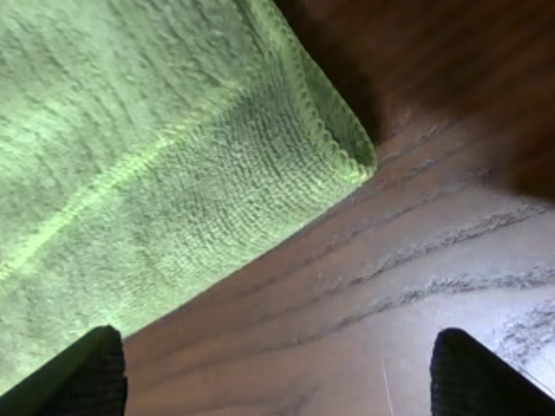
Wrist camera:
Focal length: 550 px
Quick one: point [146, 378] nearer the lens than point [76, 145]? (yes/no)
no
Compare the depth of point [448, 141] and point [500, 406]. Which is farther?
point [448, 141]
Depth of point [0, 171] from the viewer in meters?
0.182 meters
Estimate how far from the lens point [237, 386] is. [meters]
0.175 meters
